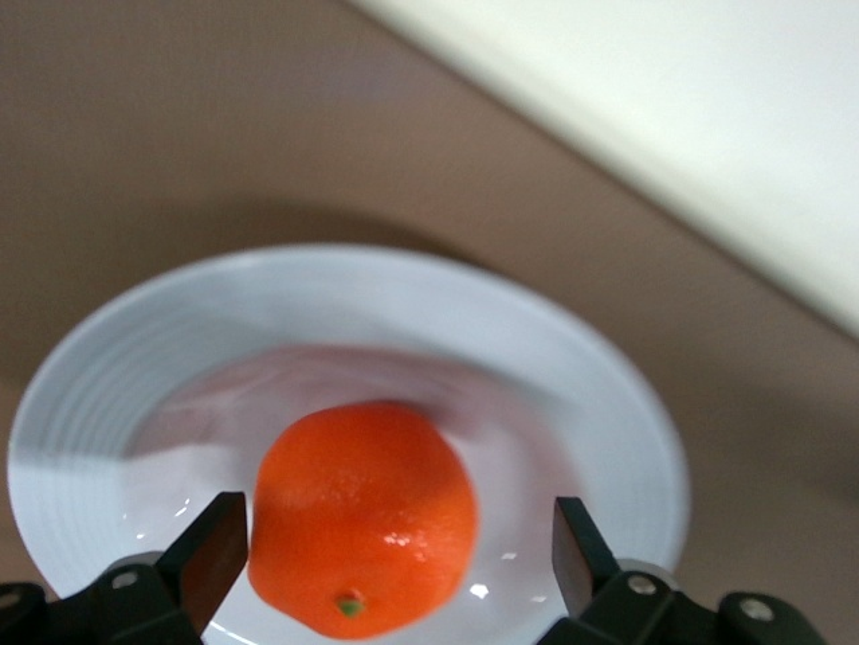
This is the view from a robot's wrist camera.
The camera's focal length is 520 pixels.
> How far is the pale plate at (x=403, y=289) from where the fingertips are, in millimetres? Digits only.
76
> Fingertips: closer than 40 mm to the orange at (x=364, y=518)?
Yes
